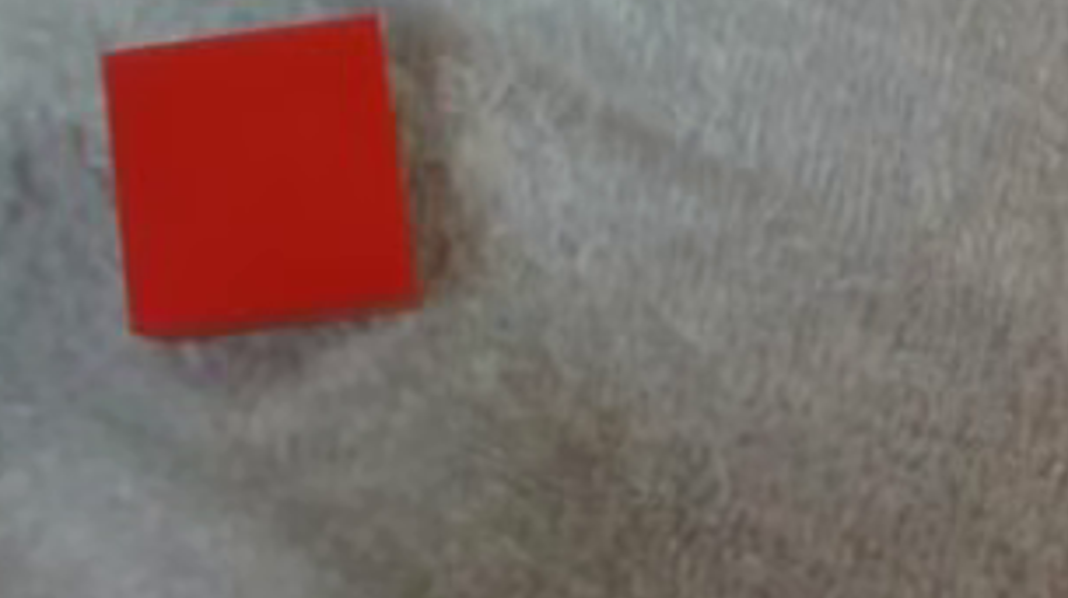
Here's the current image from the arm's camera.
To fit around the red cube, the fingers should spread 3.8 centimetres.
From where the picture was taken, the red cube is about 28.6 centimetres away.
